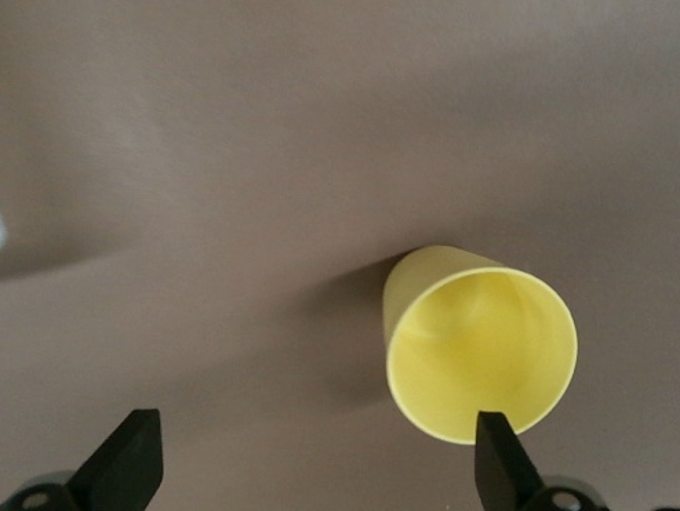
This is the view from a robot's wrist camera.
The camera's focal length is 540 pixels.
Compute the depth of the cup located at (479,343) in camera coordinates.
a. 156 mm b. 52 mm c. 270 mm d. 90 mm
c
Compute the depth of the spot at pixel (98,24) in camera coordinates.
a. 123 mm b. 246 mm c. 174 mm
b
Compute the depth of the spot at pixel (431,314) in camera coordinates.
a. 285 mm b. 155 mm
a
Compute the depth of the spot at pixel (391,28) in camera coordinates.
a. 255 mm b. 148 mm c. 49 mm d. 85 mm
a
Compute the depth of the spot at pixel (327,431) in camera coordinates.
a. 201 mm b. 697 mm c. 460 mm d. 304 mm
d
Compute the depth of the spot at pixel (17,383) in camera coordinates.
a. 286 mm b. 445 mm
a
